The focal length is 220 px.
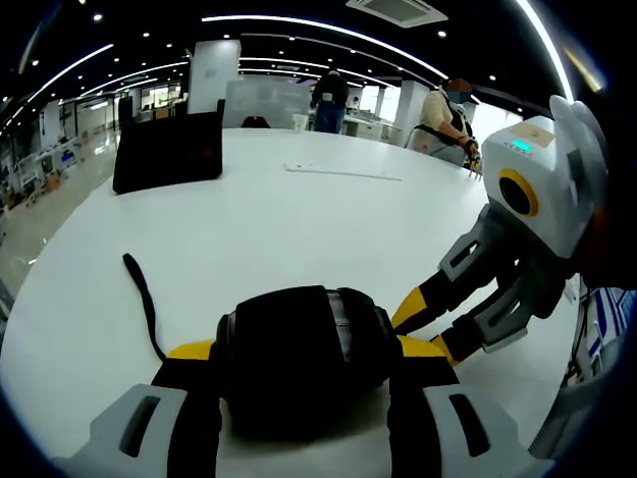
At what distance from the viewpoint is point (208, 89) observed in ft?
10.205

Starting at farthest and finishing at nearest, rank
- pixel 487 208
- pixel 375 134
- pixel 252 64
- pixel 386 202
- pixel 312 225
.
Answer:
1. pixel 252 64
2. pixel 375 134
3. pixel 386 202
4. pixel 312 225
5. pixel 487 208

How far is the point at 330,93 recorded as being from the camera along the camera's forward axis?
85.79 inches

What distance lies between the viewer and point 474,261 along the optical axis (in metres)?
0.118

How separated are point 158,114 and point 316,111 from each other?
4.271 m

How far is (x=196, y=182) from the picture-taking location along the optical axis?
0.333 m

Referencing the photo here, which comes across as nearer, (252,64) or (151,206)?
(151,206)

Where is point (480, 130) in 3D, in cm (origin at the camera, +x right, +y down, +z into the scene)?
(416.3, -277.3, 385.3)

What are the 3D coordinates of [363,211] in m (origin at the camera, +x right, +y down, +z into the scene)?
(0.072, -0.045, 0.343)

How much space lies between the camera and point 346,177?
0.461 metres

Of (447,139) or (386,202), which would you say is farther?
(447,139)

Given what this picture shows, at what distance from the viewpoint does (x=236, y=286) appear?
179 millimetres

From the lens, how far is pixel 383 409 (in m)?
0.115

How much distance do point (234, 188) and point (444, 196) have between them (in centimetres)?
53.6

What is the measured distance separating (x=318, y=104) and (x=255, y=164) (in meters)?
2.389

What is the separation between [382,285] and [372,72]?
7.055 m

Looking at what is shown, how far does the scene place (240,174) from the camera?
0.386 m

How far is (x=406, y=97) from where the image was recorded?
486.1cm

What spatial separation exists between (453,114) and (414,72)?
466.1cm

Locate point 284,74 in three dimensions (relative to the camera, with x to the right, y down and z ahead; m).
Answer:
(-0.948, -4.832, 4.968)

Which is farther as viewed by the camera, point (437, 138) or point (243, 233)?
point (437, 138)

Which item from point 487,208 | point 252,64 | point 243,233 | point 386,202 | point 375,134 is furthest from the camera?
point 252,64

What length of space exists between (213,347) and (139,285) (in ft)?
0.444
